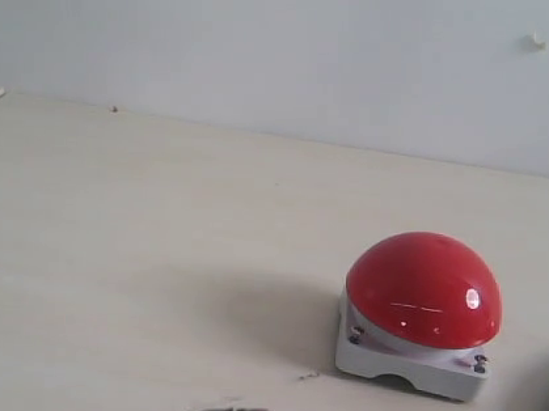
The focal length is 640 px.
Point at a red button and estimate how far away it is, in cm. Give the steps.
Position in the image: (418, 284)
Opposite edges: (362, 256), (500, 325)
Apparent size = sqrt((500 - 362)^2 + (325 - 256)^2) = 154 px
Actual size: about 8.4 cm
Depth = focal length * actual size / apparent size = 640 * 8.4 / 154 = 34.9 cm
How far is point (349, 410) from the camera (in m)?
0.37
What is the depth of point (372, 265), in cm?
36.9
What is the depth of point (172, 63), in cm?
66.1
